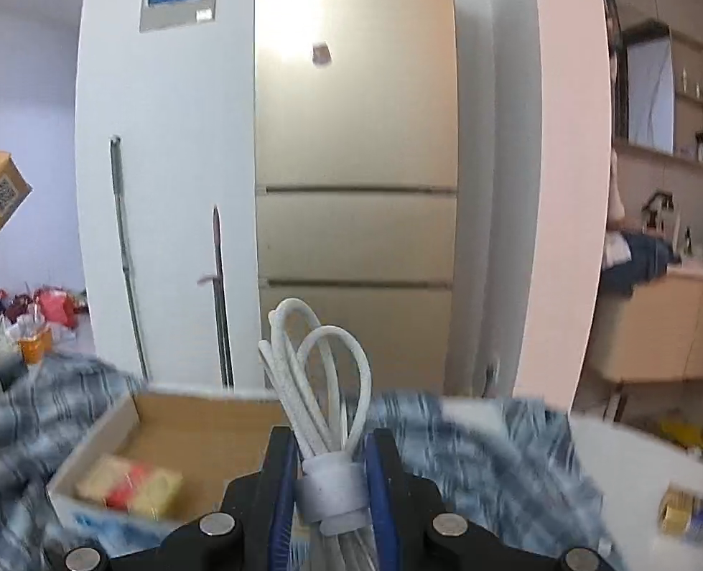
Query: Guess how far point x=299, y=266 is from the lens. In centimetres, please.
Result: 117.0
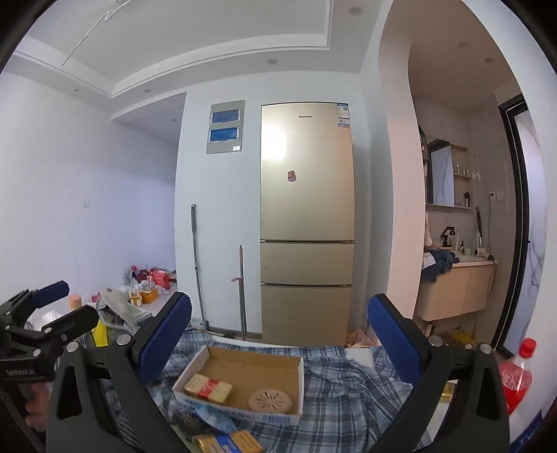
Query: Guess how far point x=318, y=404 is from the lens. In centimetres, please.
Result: 32.1
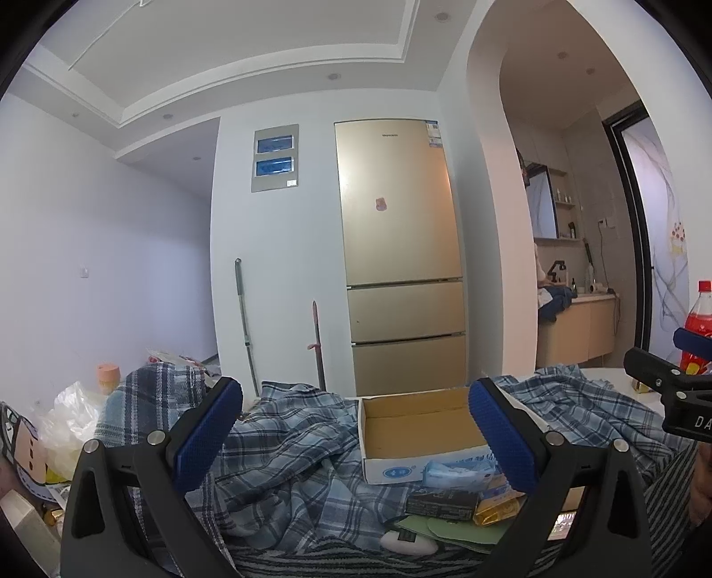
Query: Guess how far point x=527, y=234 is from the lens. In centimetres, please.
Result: 124.5
